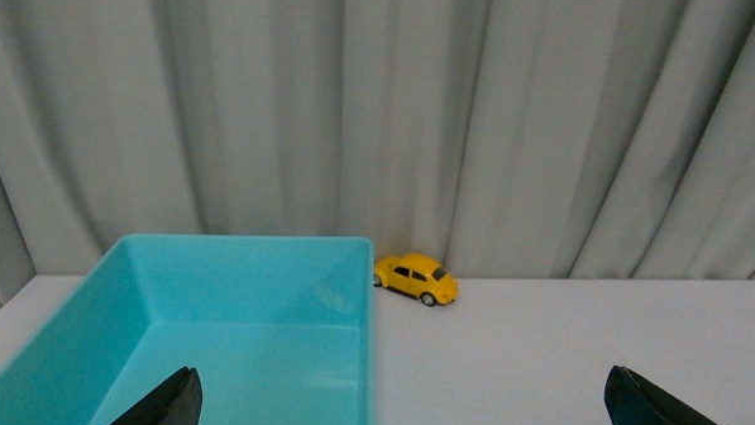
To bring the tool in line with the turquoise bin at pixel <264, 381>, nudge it left.
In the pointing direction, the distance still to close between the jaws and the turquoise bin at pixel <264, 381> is 26.7 centimeters.
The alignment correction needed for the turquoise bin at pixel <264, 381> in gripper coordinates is 8.5 centimeters to the left and 25.1 centimeters down.
